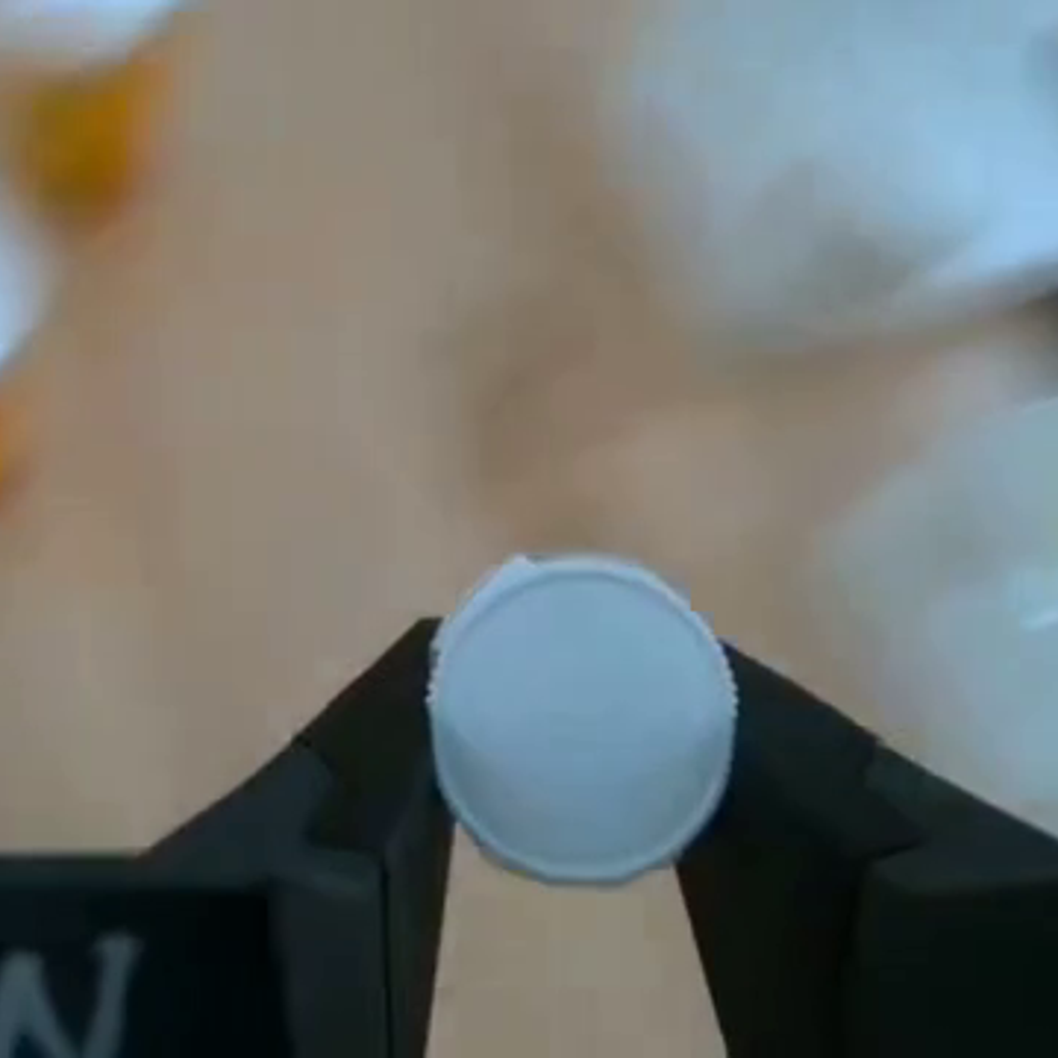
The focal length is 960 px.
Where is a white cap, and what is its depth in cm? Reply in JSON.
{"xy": [583, 686], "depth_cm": 7.7}
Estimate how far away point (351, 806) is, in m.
0.07
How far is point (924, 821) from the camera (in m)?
0.07
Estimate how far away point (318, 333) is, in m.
0.28
